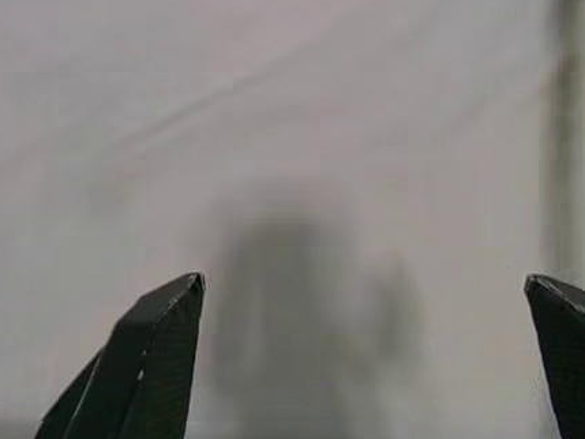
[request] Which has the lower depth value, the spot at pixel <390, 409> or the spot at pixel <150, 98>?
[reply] spot at pixel <390, 409>
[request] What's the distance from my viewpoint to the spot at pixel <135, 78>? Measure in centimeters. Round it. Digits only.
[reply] 31
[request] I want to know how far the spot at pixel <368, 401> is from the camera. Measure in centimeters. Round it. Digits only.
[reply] 26
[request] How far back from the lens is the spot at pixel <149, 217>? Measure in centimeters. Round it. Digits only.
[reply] 28
